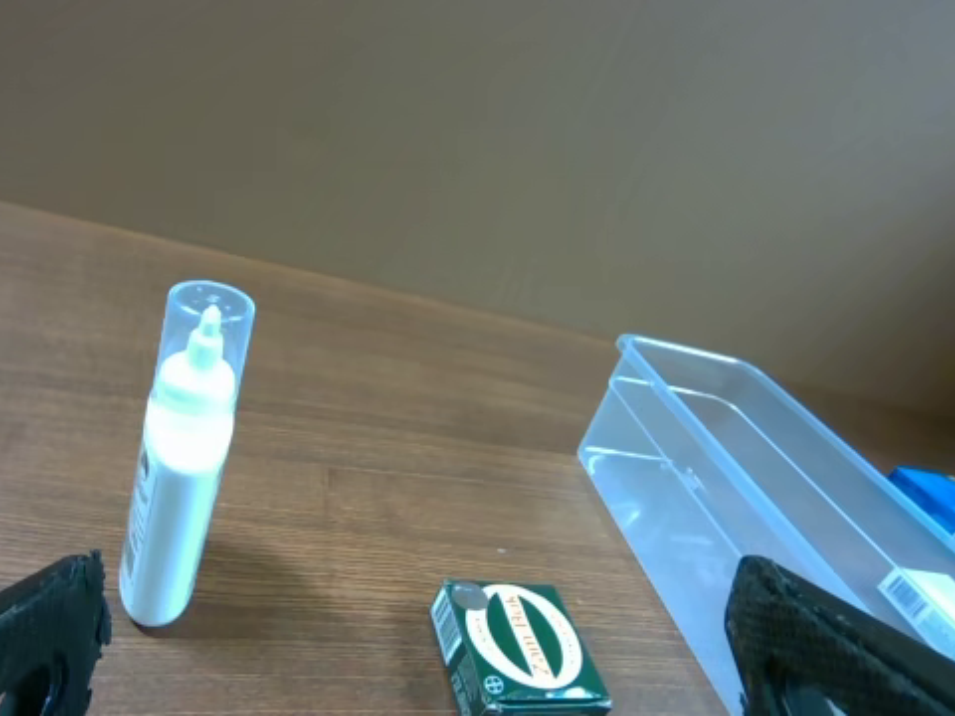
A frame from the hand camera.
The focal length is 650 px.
The straight-line distance between the gripper tips and the container at [731, 480] is 0.300m.
The left/right displacement of the bottle relative to the tool tip is 0.079m left.
To reach the green box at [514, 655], the hand has to go right.
Counting only the direction the gripper points, the green box is ahead of the jaw tips by 0.122m.
Along where the gripper points, the separation between its tips and the bottle is 0.114m.
